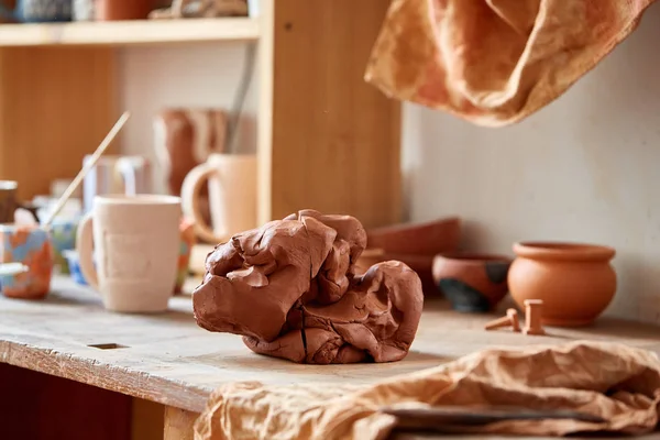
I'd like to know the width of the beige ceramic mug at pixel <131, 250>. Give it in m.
0.11
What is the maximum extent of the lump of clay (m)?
0.18
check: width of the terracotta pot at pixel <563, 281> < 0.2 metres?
yes
